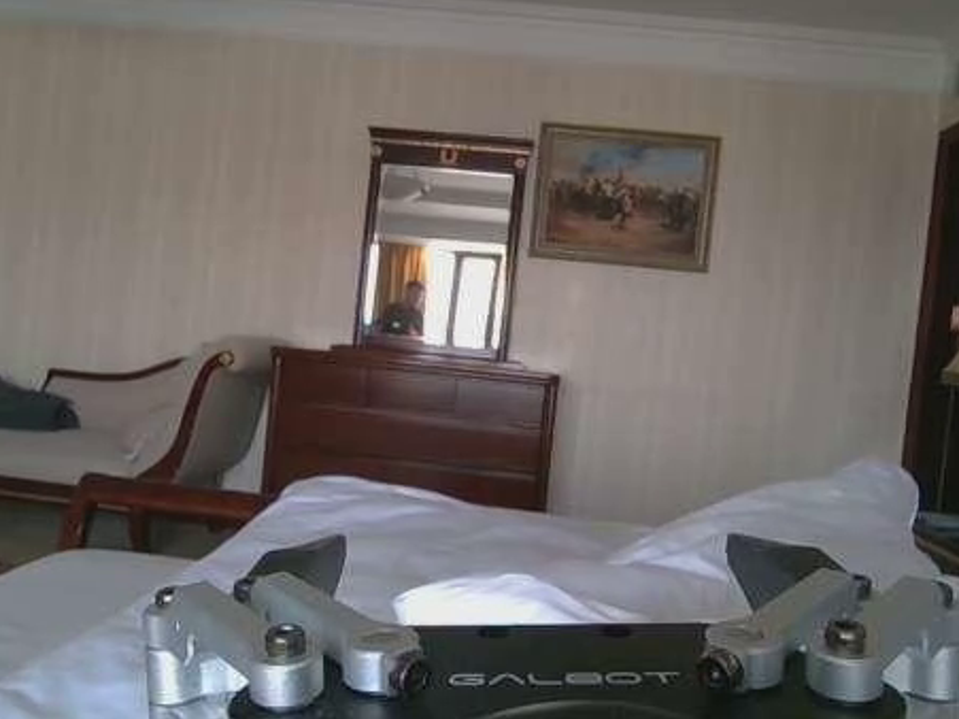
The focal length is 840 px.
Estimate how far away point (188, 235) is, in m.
3.742
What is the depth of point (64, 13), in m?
3.758
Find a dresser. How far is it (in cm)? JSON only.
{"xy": [462, 428], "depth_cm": 323.4}
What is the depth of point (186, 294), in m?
3.745
